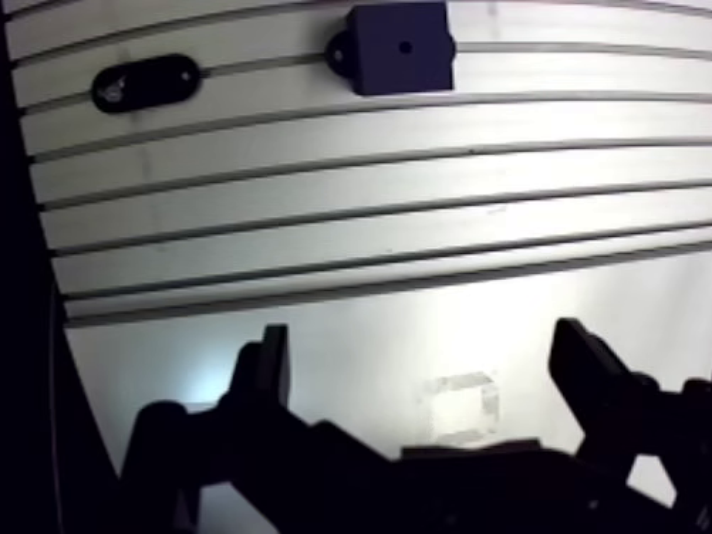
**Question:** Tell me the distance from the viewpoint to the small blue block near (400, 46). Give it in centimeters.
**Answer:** Roughly 41.1 centimeters.

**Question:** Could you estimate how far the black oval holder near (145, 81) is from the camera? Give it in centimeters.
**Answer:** Maybe 44.3 centimeters.

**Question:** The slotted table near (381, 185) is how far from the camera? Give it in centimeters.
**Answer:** Around 51.4 centimeters.

